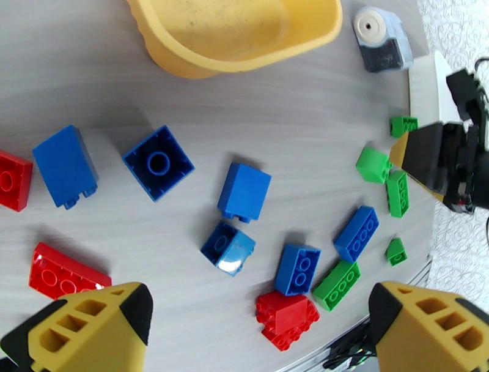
Scanning the image left to right, which of the blue lego located at x=247, y=183 or the blue brick located at x=63, y=160 would the arm reach last?
the blue lego
To push the blue brick located at x=63, y=160 off the farther of the photo's left and right edges, which side of it do I poke, right or left?
left
A scanner reads this picture one horizontal line at a time, beginning with the bottom line. Which of the blue lego located at x=247, y=183 or the red lego located at x=57, y=275 does it reach first?
the red lego
First claim: the blue lego located at x=247, y=183 is not nearer the camera than the blue brick located at x=63, y=160. Second claim: the blue brick located at x=63, y=160 is not nearer the camera than the blue lego located at x=247, y=183. Which is accurate, the second claim or the first claim?
the first claim
